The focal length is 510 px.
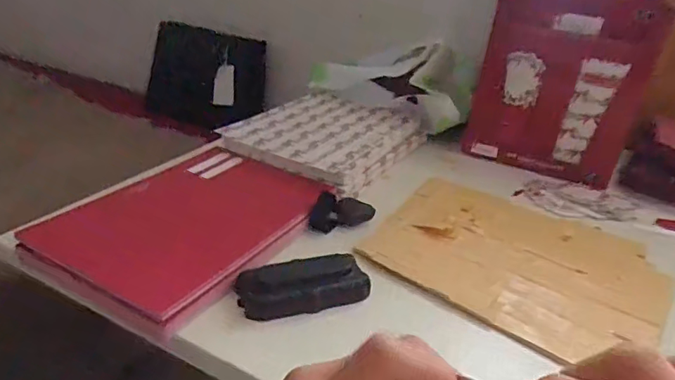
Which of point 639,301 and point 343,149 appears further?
point 343,149

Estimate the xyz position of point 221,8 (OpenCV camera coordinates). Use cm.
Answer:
(-26.2, -40.7, 115.3)

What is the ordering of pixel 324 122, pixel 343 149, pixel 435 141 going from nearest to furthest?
pixel 343 149 < pixel 324 122 < pixel 435 141

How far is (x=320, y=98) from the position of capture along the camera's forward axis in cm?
78.5

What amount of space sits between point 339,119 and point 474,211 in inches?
9.71

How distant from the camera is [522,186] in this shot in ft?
2.182

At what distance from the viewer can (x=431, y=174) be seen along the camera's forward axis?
65.3cm

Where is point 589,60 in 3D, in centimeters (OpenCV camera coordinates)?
(32.0, -16.4, 65.1)

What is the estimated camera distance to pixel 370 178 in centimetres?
64.0

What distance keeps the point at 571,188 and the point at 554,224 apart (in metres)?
0.116

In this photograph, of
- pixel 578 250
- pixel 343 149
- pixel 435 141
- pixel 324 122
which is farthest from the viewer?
pixel 435 141

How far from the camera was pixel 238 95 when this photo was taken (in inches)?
43.35

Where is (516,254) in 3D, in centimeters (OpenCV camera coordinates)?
(17.6, 6.3, 50.5)

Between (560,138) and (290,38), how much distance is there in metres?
0.743

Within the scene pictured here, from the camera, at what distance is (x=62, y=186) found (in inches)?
32.78

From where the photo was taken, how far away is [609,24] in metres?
0.630

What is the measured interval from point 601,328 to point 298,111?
472 mm

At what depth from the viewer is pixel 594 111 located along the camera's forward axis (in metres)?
0.668

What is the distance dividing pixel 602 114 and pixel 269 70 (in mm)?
786

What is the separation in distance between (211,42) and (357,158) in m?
0.616

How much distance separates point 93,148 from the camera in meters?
0.854

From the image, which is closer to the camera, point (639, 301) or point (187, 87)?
point (639, 301)

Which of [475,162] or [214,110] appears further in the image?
[214,110]
